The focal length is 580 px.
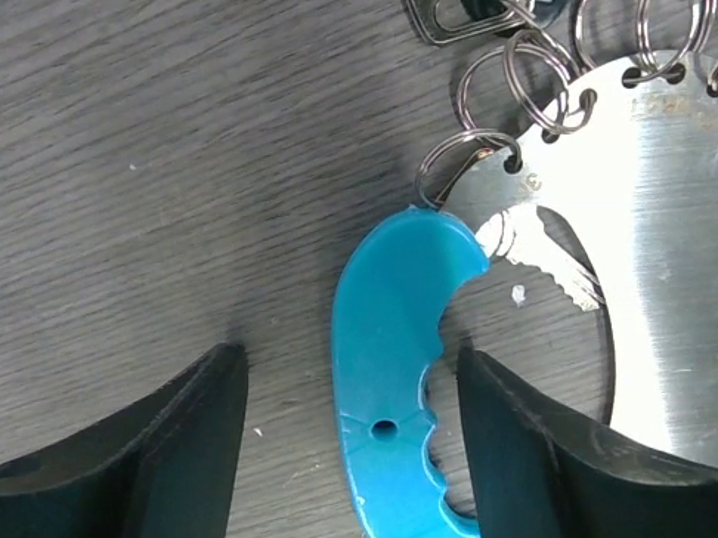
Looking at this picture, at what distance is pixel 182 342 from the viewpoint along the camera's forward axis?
14.9cm

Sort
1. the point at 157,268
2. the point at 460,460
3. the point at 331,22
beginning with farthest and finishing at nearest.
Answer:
the point at 460,460, the point at 157,268, the point at 331,22

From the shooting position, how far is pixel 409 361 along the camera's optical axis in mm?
142

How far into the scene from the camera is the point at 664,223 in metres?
0.135

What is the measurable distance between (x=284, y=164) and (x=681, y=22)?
0.087 metres

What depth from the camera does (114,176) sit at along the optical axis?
13.2 centimetres

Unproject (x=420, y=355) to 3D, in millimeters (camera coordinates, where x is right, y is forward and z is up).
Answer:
(15, 141, -21)

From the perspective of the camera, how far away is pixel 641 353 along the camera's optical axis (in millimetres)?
149

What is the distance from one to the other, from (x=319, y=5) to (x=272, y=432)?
0.357 feet

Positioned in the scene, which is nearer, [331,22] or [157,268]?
[331,22]

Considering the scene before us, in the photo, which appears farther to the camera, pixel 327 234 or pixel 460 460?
pixel 460 460

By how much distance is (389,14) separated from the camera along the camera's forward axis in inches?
4.62

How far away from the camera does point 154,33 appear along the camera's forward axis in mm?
119

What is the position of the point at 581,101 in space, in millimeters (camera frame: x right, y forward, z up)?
(47, 123, 36)

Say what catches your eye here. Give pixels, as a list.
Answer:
- keyring [689, 271]

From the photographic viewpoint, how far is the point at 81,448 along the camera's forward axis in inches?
3.14

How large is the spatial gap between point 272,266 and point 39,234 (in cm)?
5.6

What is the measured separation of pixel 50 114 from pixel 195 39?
0.120ft
